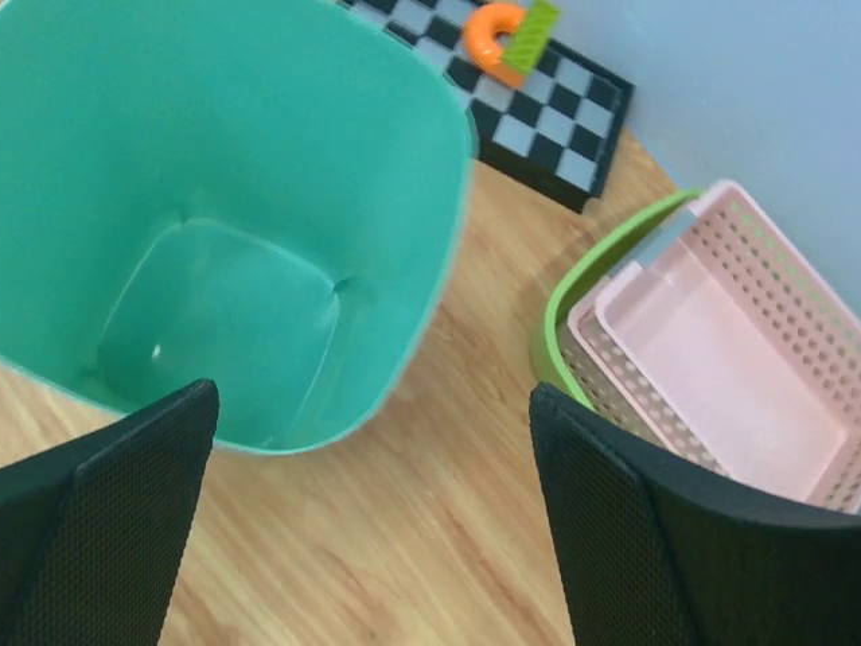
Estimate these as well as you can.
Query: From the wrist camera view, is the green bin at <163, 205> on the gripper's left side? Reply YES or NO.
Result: YES
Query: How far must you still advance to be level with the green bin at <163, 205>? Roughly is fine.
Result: Approximately 29 cm
